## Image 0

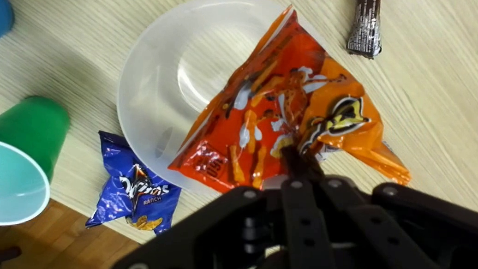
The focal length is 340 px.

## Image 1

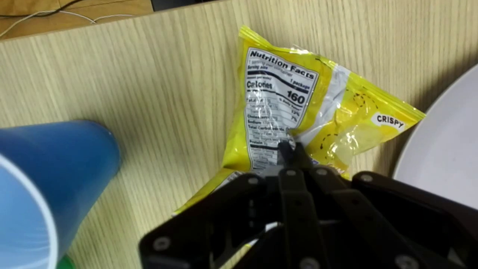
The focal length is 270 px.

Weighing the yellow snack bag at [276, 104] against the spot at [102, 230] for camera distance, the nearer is the yellow snack bag at [276, 104].
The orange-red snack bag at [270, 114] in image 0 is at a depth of 17 cm.
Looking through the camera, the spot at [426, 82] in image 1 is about 22 cm away.
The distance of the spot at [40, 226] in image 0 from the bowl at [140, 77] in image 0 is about 138 cm.
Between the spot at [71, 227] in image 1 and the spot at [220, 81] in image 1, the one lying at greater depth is the spot at [220, 81] in image 1.
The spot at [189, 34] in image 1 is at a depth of 21 cm.
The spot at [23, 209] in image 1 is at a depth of 18 cm.
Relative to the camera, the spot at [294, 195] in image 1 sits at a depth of 10 cm.
